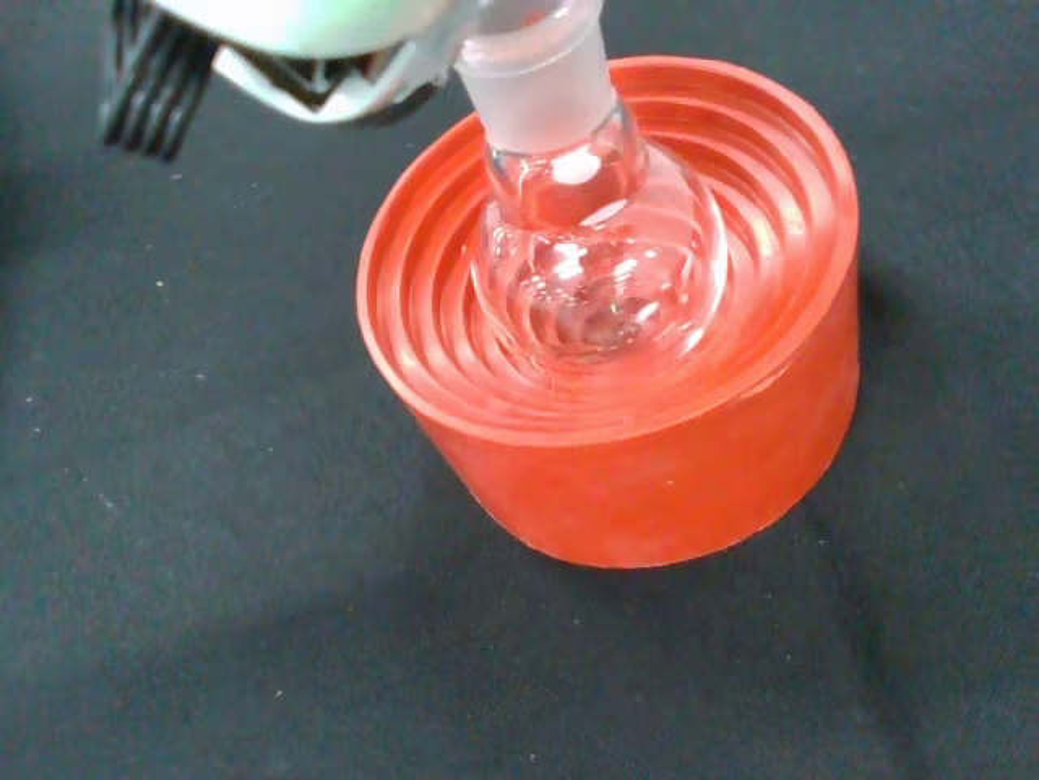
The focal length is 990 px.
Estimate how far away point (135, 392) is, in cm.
26.8
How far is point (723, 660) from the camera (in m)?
0.185
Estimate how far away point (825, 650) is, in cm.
18.1
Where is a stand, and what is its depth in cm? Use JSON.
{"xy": [650, 441], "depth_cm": 16.0}
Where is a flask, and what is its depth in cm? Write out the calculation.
Location: (599, 244)
Opposite edges: (490, 195), (702, 181)
Span in pixels = √((702 - 490)² + (195 - 181)²) = 212 px
Physical span ≈ 3.9 cm
Distance = focal length × physical span / span in pixels = 990 × 3.9 / 212 = 18.2 cm
